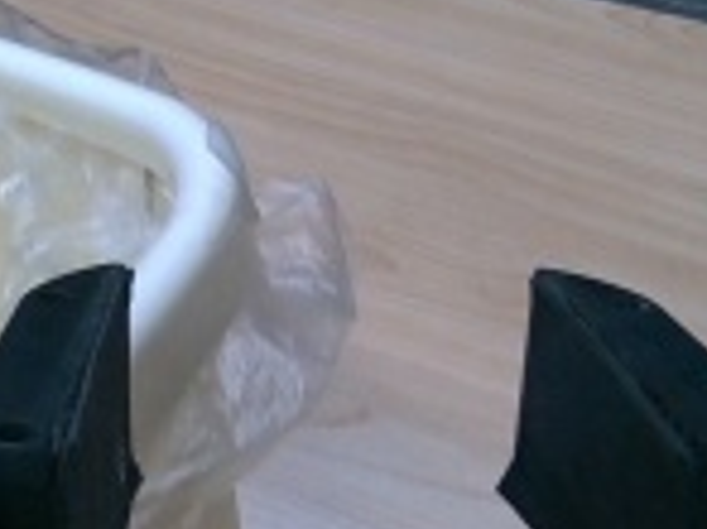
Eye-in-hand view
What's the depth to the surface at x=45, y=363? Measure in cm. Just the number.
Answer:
8.0
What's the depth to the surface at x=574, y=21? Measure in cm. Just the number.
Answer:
45.0
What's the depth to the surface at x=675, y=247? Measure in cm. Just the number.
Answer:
35.6
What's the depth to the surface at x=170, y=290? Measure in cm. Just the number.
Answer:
14.3
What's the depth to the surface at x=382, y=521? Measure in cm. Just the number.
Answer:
28.8
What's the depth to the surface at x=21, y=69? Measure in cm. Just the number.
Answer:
17.8
